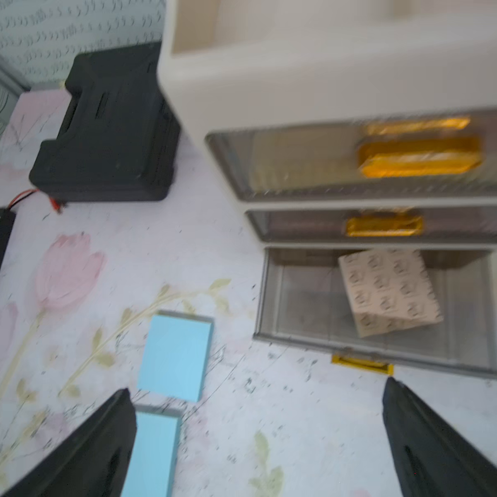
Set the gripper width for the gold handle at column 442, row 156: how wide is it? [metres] ~0.015 m
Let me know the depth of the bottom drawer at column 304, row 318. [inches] ~12.2 in
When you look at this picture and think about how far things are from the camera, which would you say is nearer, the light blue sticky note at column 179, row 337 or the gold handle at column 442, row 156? The gold handle
